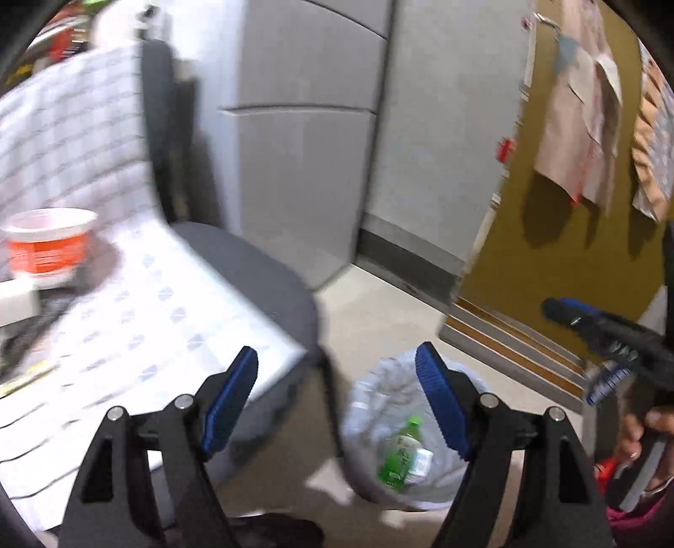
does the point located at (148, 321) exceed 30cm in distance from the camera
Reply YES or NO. NO
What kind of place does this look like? It looks like an indoor room with a pale floor, grey cabinets and a mustard-coloured board hung with fabric pieces.
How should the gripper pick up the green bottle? Reach in from above and grip it gently
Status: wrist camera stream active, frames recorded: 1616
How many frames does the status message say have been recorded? 1616 frames
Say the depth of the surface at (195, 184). 52.1cm, roughly.
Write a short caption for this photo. A gripper reaches out in a cluttered room, with a chair on one side and a lined bin on the floor.
